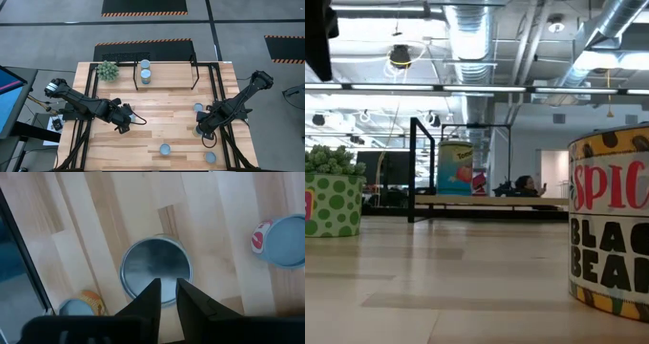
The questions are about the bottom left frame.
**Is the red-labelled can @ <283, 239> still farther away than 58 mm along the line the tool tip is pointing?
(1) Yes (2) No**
(1)

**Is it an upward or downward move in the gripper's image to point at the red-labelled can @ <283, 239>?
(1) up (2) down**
(1)

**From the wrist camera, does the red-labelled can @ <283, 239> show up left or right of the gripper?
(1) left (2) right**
(2)

